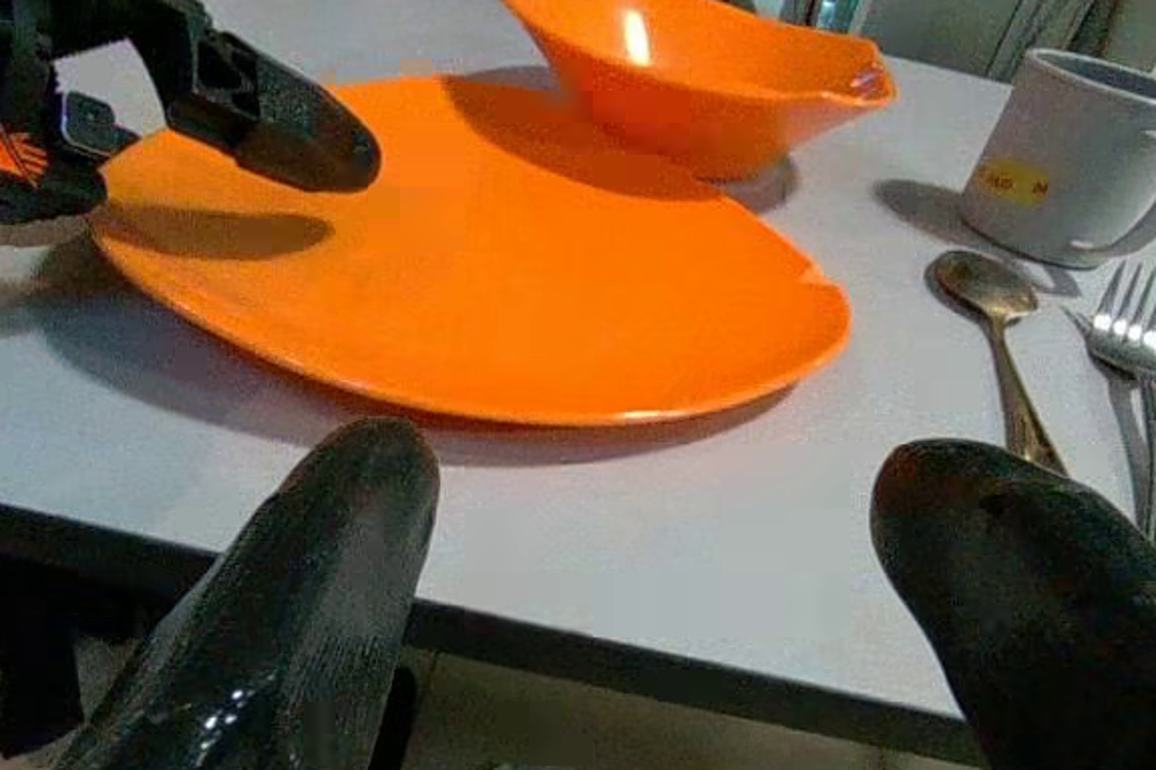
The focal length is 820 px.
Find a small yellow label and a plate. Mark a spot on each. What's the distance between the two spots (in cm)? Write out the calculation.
Small yellow label: pixel (1010, 179), depth ~ 37.5 cm
Plate: pixel (648, 300), depth ~ 27.1 cm
Offset in the image plane ~ 18.7 cm
Depth offset = 37.5 - 27.1 = 10.4 cm
Straight-line distance = sqrt(offset in the image plane**2 + depth offset**2) = sqrt(18.7**2 + 10.4**2) = 21.4 cm
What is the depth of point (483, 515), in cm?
18.1
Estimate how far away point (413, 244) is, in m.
0.266
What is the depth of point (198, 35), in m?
0.175
